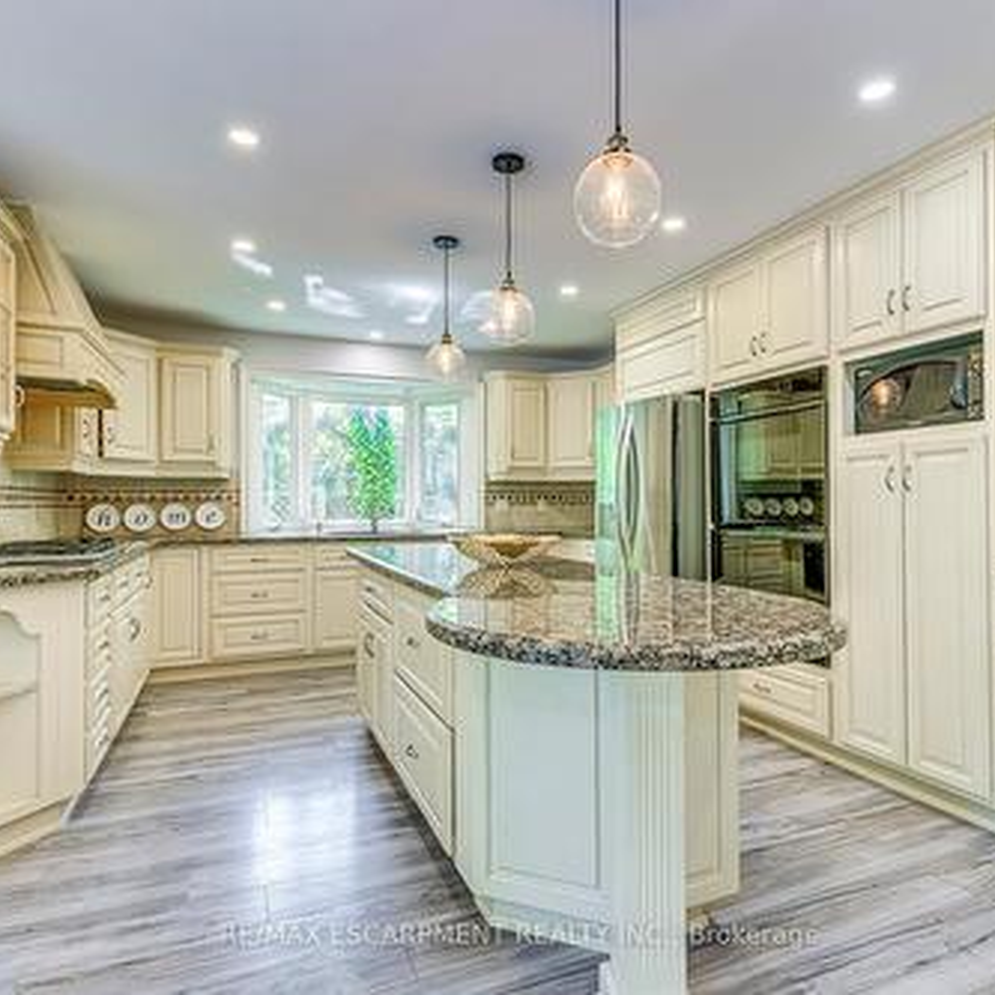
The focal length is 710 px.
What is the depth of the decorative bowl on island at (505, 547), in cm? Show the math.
Edge pixels: (450, 542), (559, 542)
Real span ≈ 35.7 cm
Apparent span = 559 - 450 = 109 px
Distance = focal length * real span / apparent span = 710 * 35.7 / 109 = 232.5 cm
